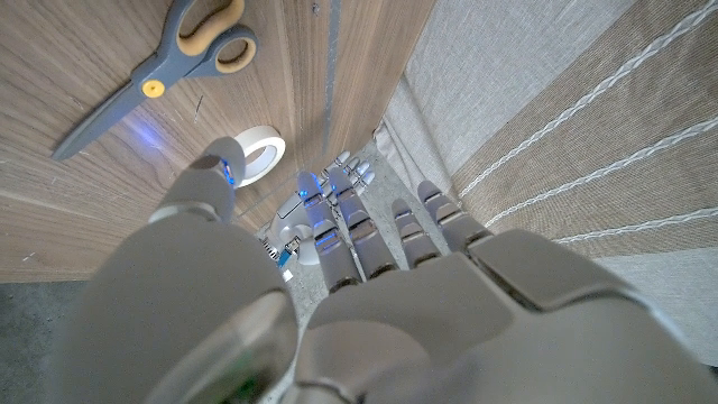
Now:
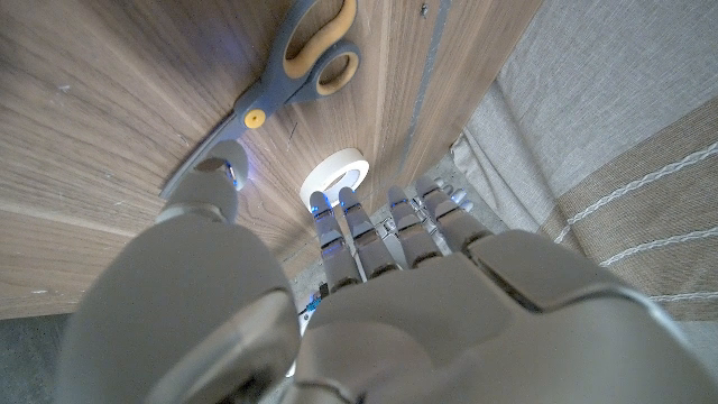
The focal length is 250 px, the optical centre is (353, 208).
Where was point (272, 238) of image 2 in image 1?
hidden
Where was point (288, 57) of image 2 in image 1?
[182, 36]
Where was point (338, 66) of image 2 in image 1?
[236, 49]
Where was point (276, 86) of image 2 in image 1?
[173, 61]
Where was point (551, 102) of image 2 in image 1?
[442, 97]
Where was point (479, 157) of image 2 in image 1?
[396, 143]
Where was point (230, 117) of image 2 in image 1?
[127, 85]
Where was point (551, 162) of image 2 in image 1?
[445, 147]
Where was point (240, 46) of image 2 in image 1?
[132, 22]
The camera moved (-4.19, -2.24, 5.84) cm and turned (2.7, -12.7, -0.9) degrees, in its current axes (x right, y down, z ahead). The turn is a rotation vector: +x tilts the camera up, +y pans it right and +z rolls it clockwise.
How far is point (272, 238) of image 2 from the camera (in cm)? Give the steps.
Match in image 1: hidden, so can't triangulate
Estimated depth ≈ 43.1 cm
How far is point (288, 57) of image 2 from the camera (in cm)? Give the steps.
Match in image 1: (182, 36)
Lens distortion: small, but non-square pixels can throw off triangulation
Estimated depth ≈ 18.1 cm
